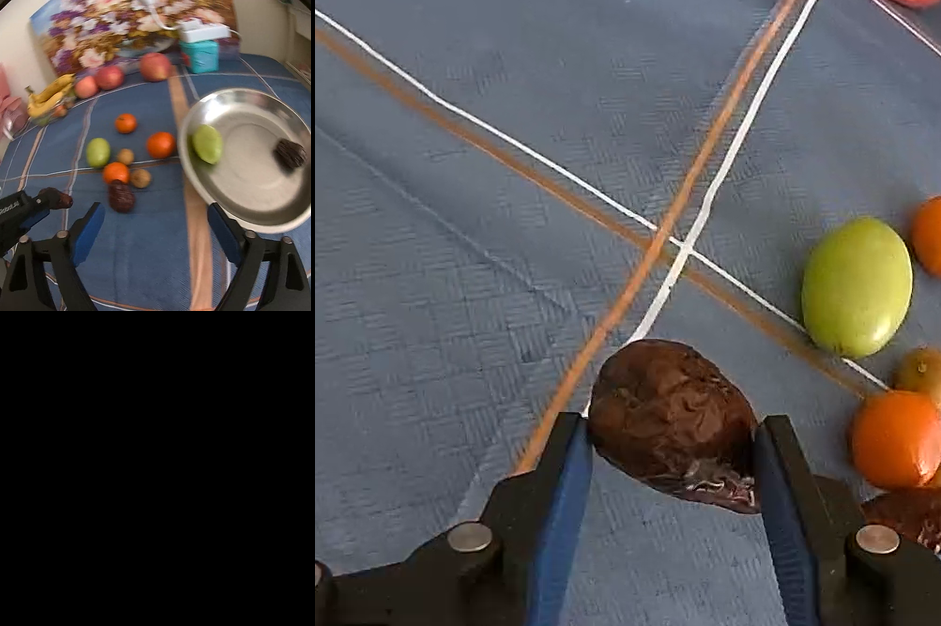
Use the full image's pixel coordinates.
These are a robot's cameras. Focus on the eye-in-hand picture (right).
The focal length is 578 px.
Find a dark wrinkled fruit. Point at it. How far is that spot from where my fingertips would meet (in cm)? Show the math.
Where the fingertips would meet: at (663, 425), depth ≈ 13.1 cm
Dark wrinkled fruit: at (670, 424), depth ≈ 11.3 cm
Forward = object depth - fingertip depth = 11.3 - 13.1 = -1.8 cm
Right of the fingertips ≈ 0.2 cm
Down from the fingertips ≈ -0.5 cm
Straight-line distance = √(forward² + right² + down²) = √((-1.8)² + 0.2² + (-0.5)²) = 1.9 cm
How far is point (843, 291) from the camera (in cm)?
18.8
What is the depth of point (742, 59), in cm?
24.4
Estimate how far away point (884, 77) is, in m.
0.277
